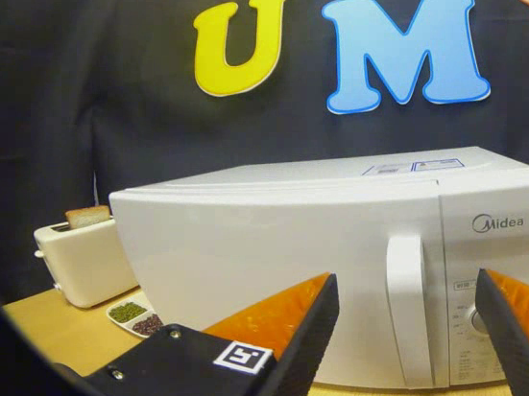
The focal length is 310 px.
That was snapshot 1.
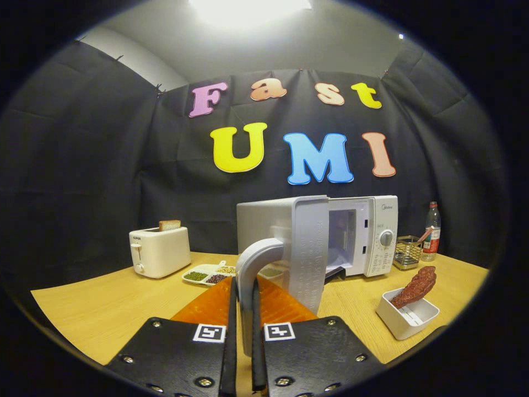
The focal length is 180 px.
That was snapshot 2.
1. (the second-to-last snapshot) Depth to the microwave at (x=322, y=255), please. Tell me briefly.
200 mm, roughly.
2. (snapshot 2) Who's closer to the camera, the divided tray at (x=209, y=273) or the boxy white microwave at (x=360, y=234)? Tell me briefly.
That would be the boxy white microwave.
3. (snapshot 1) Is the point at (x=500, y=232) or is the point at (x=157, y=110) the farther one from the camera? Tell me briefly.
That's the point at (x=157, y=110).
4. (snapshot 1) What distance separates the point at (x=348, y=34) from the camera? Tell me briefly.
567 mm or so.
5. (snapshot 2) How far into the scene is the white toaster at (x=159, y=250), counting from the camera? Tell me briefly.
I'd say 418 mm.
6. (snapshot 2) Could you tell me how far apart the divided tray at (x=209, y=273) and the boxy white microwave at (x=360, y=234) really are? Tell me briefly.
Straight line: 415 mm.
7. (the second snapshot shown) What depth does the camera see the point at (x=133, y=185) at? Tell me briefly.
About 815 mm from the camera.
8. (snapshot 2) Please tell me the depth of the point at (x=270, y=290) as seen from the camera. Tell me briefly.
Estimated at 108 mm.
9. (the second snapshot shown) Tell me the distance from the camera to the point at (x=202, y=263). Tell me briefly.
Looks like 579 mm.
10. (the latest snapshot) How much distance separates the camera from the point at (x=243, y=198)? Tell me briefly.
Its depth is about 854 mm.
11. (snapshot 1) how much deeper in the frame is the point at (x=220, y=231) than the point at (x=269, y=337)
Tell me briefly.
It's 128 mm farther away.
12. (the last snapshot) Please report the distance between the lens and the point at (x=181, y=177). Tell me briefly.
The camera is 896 mm from the point at (x=181, y=177).
